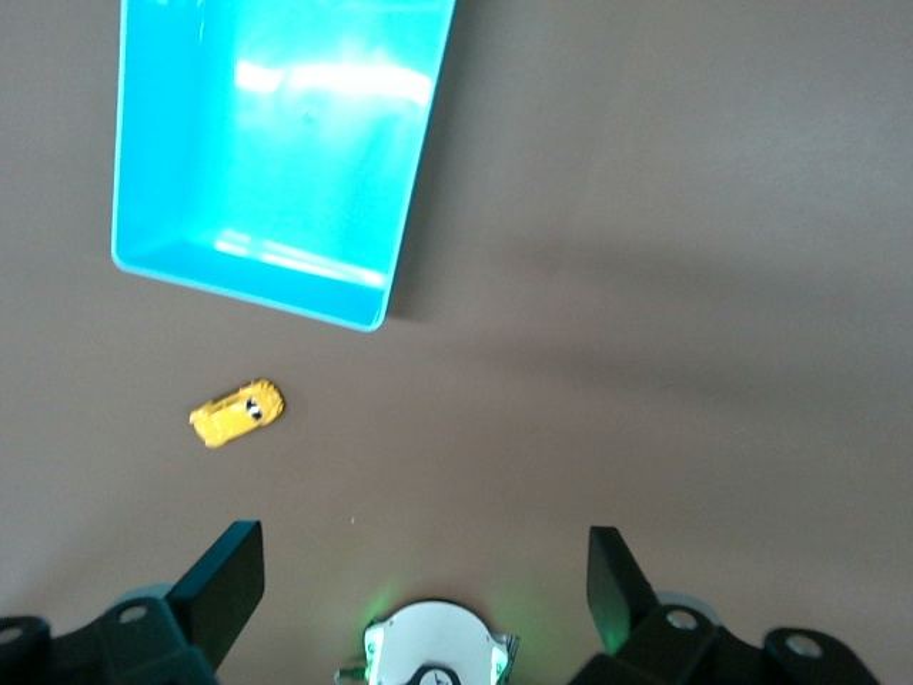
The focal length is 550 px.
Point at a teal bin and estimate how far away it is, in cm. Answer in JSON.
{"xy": [274, 114], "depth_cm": 52.2}
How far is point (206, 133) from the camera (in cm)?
53.0
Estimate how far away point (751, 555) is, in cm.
66.3
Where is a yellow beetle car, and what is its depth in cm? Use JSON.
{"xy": [254, 406], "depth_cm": 59.4}
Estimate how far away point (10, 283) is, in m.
0.585
